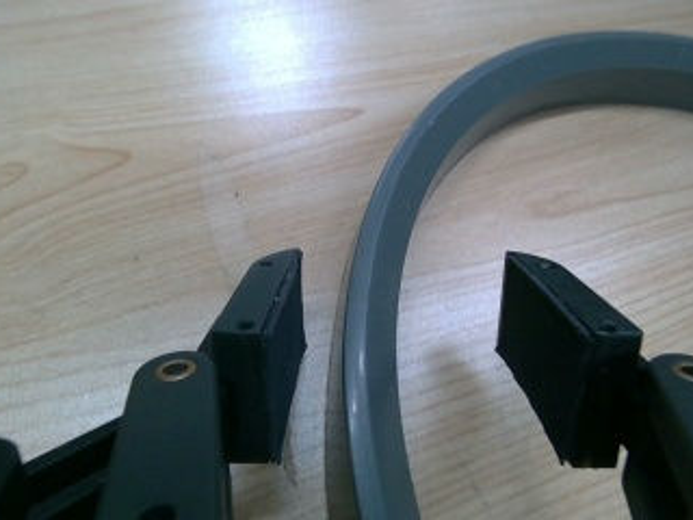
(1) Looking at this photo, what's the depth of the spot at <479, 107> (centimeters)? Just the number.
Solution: 14.1
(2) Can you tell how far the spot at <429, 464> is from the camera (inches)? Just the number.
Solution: 4.1
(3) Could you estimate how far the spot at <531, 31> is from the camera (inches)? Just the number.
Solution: 7.6
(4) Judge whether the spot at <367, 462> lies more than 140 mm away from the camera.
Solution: no
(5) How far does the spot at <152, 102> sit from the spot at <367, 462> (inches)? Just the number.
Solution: 4.9
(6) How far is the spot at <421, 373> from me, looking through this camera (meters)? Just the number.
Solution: 0.113
